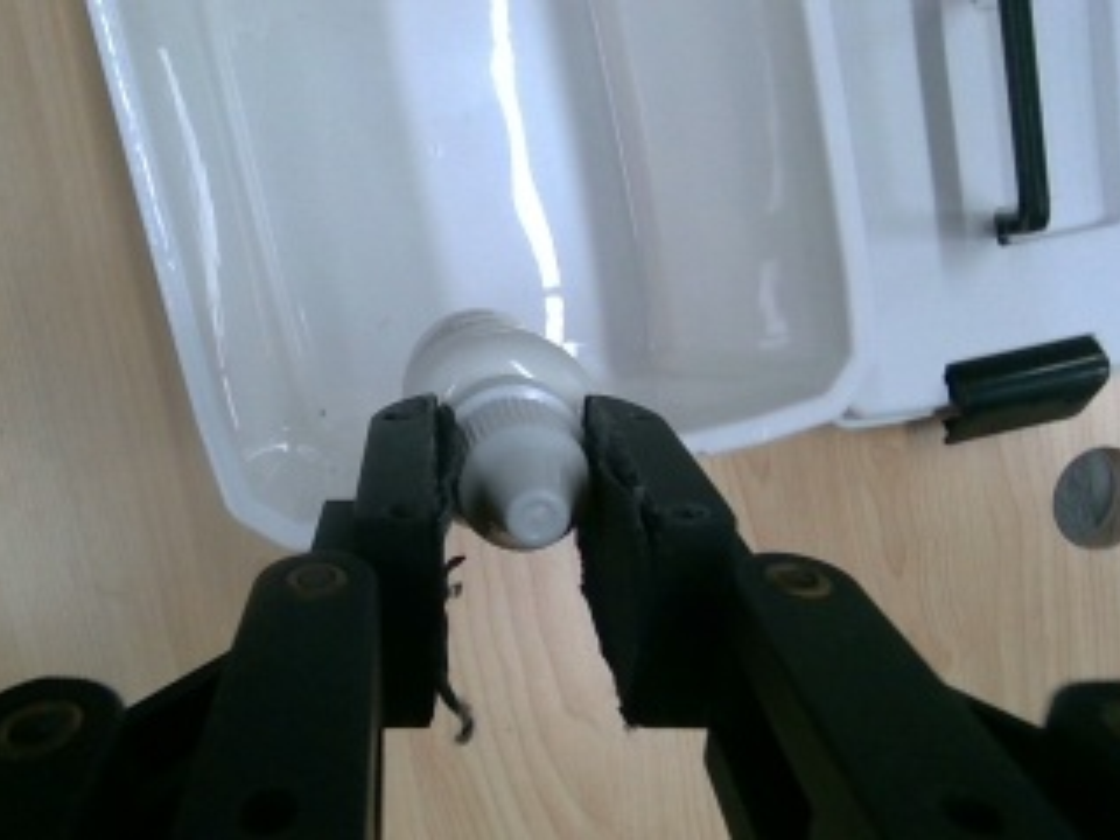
Measured end to end, the black latch is approximately 0.066 m.
The photo places the black latch at a depth of 0.312 m.
Measured from the camera, the black handle is 0.300 m away.
